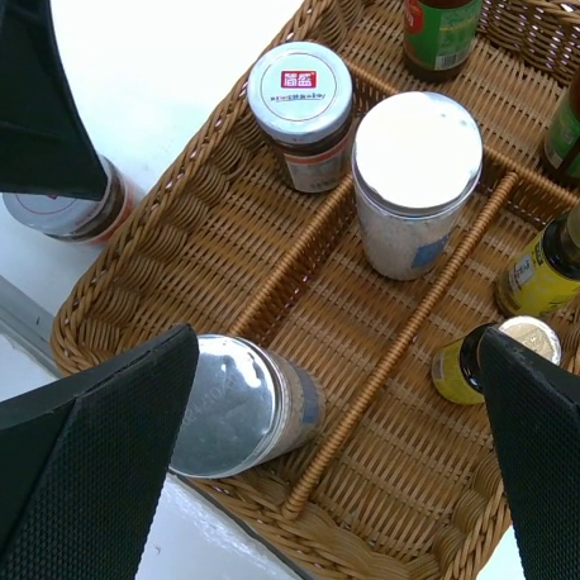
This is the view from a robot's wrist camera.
i wonder if the jar near (417, 155) is wider than 12 cm
=> No
Judging from the image, how far is the jar near (417, 155) from the small dark yellow-labelled bottle near (453, 367)? Give it in centimetres. Round it.
=> Around 11 cm
Say the depth of the jar near (417, 155). Give it in centimetres. Round it.
=> Around 22 cm
